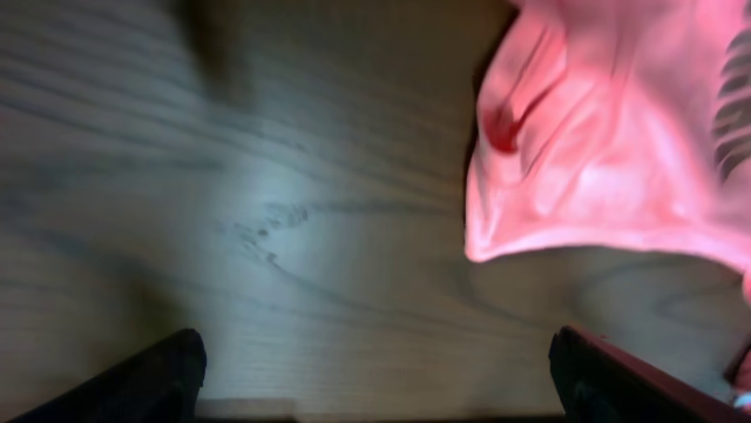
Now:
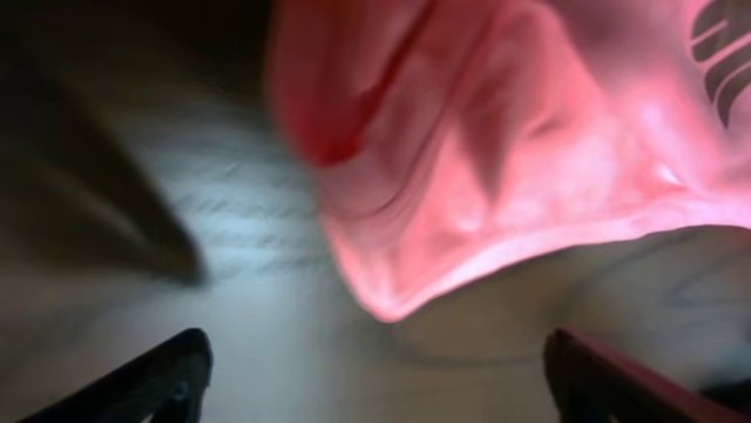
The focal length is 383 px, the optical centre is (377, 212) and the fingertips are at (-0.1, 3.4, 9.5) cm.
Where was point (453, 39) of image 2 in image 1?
[567, 97]
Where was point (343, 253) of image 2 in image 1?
[475, 203]
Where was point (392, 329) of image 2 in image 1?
[470, 268]
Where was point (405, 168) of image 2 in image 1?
[528, 166]
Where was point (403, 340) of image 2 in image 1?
[471, 279]
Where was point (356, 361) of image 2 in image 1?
[436, 284]
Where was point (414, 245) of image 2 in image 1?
[511, 212]
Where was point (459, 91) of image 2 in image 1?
[562, 127]
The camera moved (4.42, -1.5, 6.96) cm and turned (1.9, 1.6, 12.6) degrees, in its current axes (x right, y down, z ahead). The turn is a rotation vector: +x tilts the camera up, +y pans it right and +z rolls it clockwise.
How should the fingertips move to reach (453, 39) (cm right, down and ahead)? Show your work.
Same point in image 1: (567, 97)
Lens distortion: small
Without the rotation = (567, 97) rotated by (-1.9, -1.6, -12.6) degrees = (525, 75)
Disparity in x = 525 - 453 = 72 px
Pixels from centre = 525 - 377 = 148 px
Depth = (focal length · move right - pixels from centre · move ahead) / disparity = (383 · 4.42 - 148 · 6.96) / 72 = (1692.86 - 1030.08) / 72 = 662.78 / 72 = 9.2 cm
Right of the camera = (x - centre x) · depth / focal length = (453 - 377) · 9.2 / 383 = 1.8 cm
Down from the camera = (y - centre y) · depth / focal length = (39 - 212) · 9.2 / 383 = -4.2 cm
From the fingertips = (right, down, depth) - fingertips = (1.8, -4.2, 9.2) - (-0.1, 3.4, 9.5) = (1.9, -7.6, -0.3) cm
Between the fingers? no
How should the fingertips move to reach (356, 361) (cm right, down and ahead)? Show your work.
Same point in image 1: (436, 284)
Lens distortion: small
Without the rotation = (436, 284) rotated by (-1.9, -1.6, -12.6) degrees = (441, 283)
Disparity in x = 441 - 356 = 85 px
Pixels from centre = 441 - 377 = 64 px
Depth = (focal length · move right - pixels from centre · move ahead) / disparity = (383 · 4.42 - 64 · 6.96) / 85 = (1692.86 - 445.44) / 85 = 1247.42 / 85 = 14.7 cm
Right of the camera = (x - centre x) · depth / focal length = (356 - 377) · 14.7 / 383 = -0.8 cm
Down from the camera = (y - centre y) · depth / focal length = (361 - 212) · 14.7 / 383 = 5.7 cm
From the fingertips = (right, down, depth) - fingertips = (-0.8, 5.7, 14.7) - (-0.1, 3.4, 9.5) = (-0.7, 2.3, 5.2) cm
Between the fingers? no
